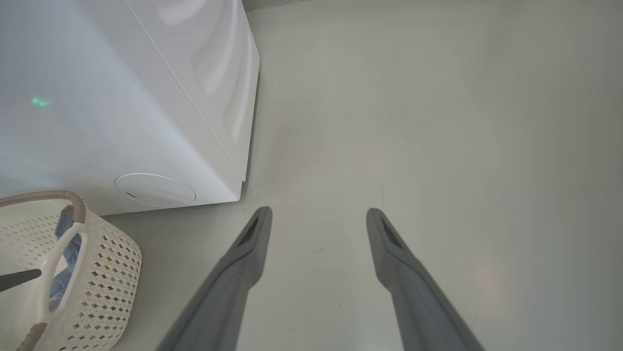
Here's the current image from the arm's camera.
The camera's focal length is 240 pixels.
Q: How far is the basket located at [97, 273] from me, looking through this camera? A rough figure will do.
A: about 0.28 m
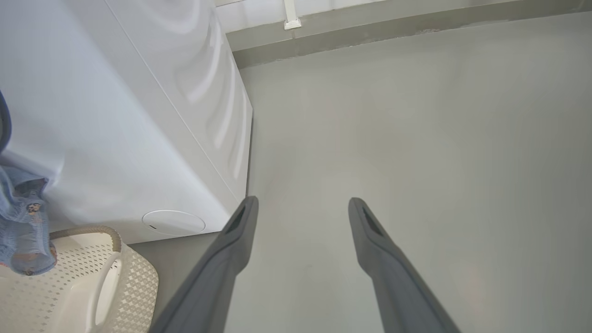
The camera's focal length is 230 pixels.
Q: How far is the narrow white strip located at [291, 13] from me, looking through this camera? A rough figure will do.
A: about 0.83 m
